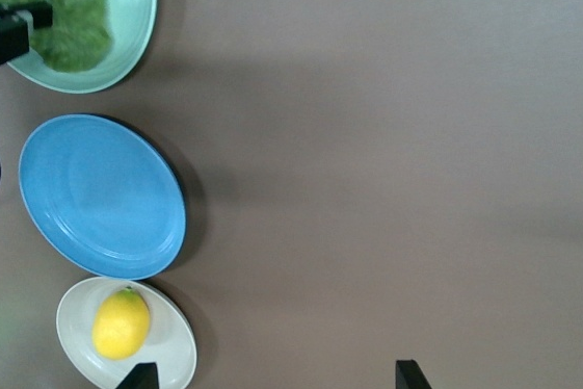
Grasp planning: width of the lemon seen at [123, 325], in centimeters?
It's about 6.4 cm across.
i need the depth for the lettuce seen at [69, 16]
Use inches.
It's 14.7 in away.
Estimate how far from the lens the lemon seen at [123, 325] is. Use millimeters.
Close to 482 mm.
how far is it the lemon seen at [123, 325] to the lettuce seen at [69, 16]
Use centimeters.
About 33.6 cm.
